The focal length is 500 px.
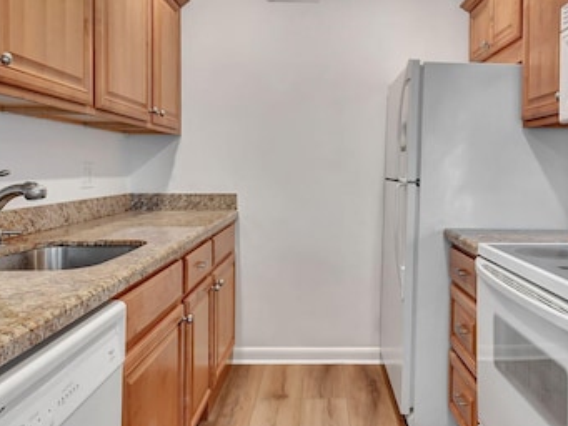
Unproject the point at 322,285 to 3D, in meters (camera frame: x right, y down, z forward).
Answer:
(0.25, 0.43, 3.08)

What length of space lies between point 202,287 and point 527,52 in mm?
1730

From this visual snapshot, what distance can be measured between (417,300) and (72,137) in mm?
1770

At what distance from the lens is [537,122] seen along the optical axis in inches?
77.7

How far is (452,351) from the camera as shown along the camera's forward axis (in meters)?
2.17

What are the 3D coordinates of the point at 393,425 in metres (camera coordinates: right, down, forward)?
(0.52, 0.97, 2.36)

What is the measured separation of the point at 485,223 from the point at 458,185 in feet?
0.68

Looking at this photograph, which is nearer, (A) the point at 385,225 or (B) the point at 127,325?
(B) the point at 127,325

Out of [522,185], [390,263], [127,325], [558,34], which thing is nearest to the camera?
[127,325]

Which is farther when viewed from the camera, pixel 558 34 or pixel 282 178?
pixel 282 178

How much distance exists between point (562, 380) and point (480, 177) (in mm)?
1116

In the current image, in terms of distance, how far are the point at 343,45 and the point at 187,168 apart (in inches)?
47.3

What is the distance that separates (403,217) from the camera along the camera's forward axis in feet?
7.33

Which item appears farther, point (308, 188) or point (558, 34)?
point (308, 188)

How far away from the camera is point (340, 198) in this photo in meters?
3.01

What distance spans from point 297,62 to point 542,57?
4.85 feet

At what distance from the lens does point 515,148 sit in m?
2.09

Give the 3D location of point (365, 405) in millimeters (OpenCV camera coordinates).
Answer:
(419, 949, 2564)

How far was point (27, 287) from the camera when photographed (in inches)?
47.2

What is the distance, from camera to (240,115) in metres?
3.03

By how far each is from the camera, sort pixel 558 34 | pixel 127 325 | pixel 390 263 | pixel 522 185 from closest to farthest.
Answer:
pixel 127 325 < pixel 558 34 < pixel 522 185 < pixel 390 263

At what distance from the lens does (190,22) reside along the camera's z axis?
2.99m

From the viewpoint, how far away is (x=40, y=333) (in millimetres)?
954
